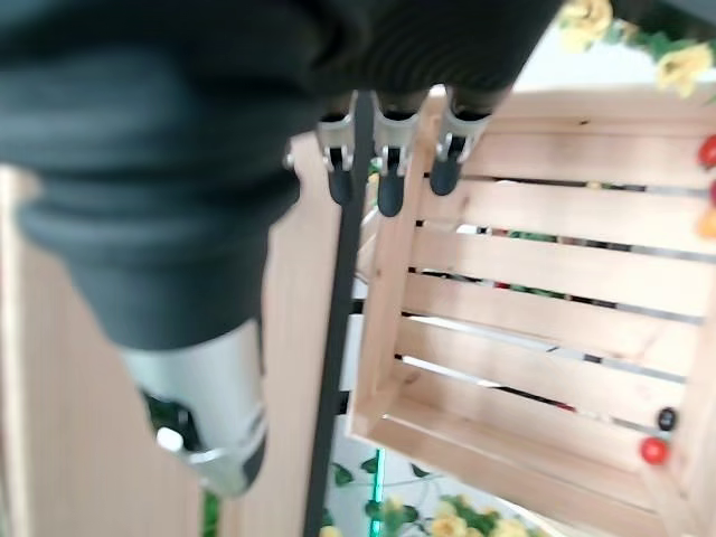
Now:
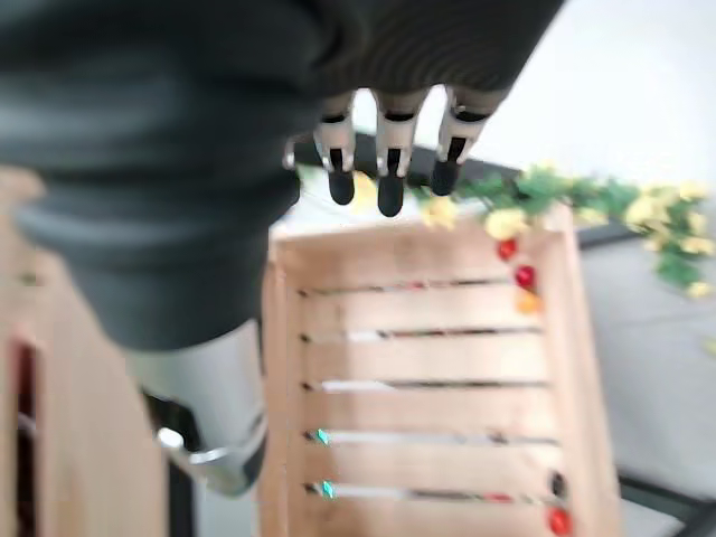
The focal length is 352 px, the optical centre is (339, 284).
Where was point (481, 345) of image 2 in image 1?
[632, 263]
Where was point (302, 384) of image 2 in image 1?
[408, 267]
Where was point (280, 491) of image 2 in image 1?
[376, 355]
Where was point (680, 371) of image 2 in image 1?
out of view
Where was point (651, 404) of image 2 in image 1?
out of view
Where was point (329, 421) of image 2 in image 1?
[429, 305]
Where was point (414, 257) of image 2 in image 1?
[580, 143]
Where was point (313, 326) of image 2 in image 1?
[432, 208]
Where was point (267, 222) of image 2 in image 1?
on the gripper
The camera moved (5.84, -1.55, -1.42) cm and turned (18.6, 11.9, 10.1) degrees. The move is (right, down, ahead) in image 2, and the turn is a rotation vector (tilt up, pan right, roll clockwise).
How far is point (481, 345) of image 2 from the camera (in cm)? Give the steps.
Same point in image 1: (632, 263)
Lens distortion: small
With the camera's turn undone = (632, 263) rotated by (-18.6, -11.9, -10.1) degrees = (530, 334)
Shift in x = 530 − 481 = 49 px
Pixels from centre = 530 − 339 = 191 px
Depth = (focal length × move right − pixels from centre × move ahead) / shift = (352 × 5.84 − 191 × (-1.42)) / 49 = (2055.68 − (-271.22)) / 49 = 2326.9 / 49 = 47.5 cm
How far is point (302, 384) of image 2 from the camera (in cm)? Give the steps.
Same point in image 1: (408, 267)
Lens distortion: small
With the camera's turn undone = (408, 267) rotated by (-18.6, -11.9, -10.1) degrees = (341, 377)
Shift in x = 341 − 302 = 39 px
Pixels from centre = 341 − 339 = 2 px
Depth = (focal length × move right − pixels from centre × move ahead) / shift = (352 × 5.84 − 2 × (-1.42)) / 39 = (2055.68 − (-2.84)) / 39 = 2058.52 / 39 = 52.8 cm
